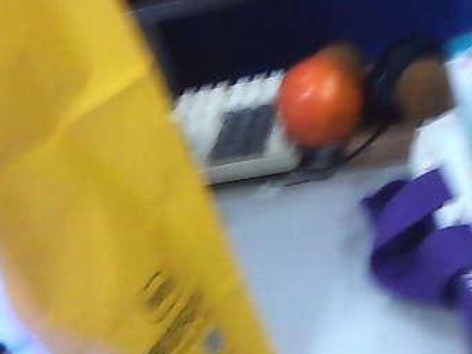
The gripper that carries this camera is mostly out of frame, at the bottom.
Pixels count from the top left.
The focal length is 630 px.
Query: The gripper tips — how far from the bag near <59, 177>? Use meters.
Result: 0.188 meters
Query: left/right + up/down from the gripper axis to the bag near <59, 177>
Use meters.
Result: left 0.098 meters, then down 0.078 meters
